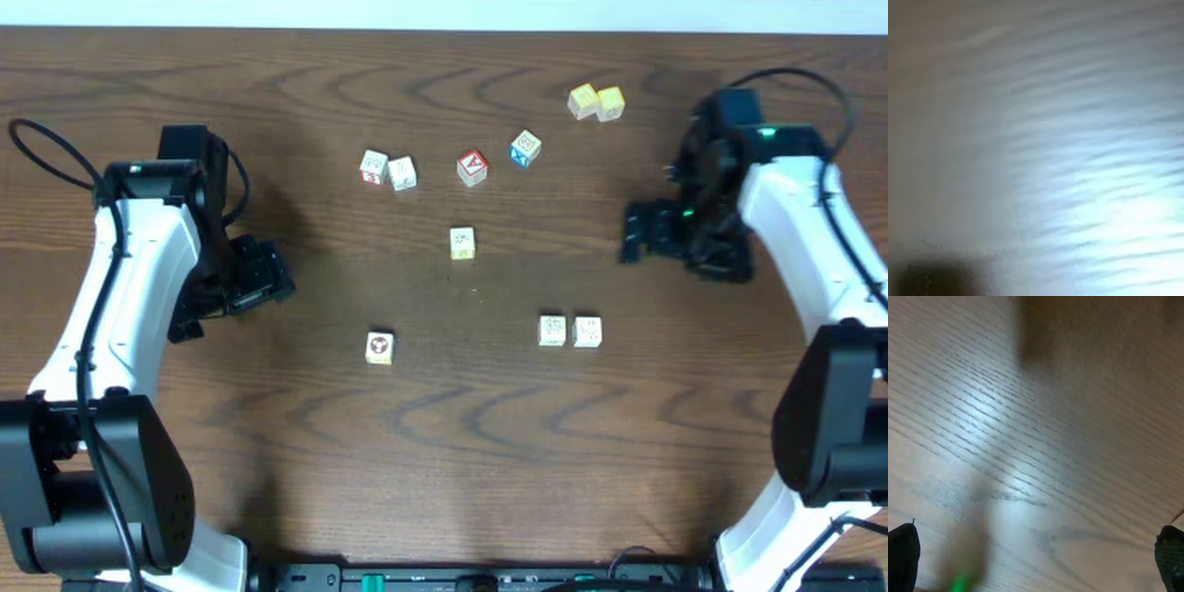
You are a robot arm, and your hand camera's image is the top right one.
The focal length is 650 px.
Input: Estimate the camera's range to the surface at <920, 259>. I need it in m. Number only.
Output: 0.205
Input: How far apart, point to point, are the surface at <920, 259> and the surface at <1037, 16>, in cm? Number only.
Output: 8.7
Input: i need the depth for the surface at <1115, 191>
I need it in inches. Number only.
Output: 7.0
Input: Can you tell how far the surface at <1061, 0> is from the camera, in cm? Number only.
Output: 15.9
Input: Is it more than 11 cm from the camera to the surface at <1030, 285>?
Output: Yes.
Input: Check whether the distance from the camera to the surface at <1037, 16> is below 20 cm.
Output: Yes.
